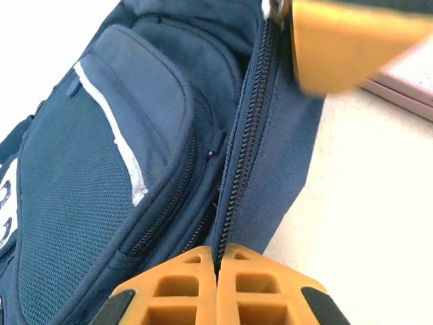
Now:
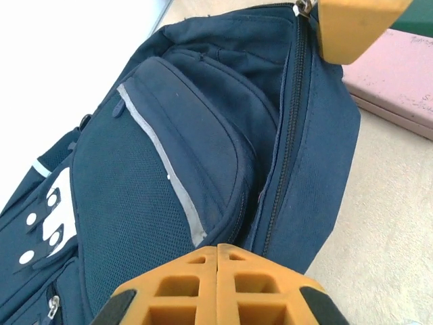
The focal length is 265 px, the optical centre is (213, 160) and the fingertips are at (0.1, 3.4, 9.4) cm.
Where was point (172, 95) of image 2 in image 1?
[125, 57]
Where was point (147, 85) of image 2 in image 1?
[104, 57]
